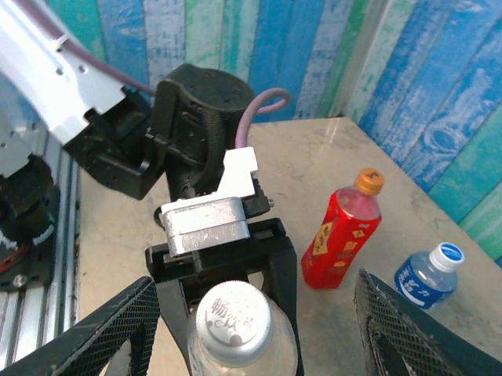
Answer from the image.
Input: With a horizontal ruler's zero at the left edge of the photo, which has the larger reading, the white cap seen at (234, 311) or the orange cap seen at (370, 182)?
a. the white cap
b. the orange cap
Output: b
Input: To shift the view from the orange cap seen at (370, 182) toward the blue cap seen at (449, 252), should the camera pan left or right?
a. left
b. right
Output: b
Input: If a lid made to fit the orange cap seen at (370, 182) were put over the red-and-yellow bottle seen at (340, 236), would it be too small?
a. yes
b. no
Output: a
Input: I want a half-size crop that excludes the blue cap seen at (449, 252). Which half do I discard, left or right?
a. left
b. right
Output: b
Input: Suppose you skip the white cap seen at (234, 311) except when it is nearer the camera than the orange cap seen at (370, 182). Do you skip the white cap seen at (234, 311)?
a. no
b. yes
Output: a
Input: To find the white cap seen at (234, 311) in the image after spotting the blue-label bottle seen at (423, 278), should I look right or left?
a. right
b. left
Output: b
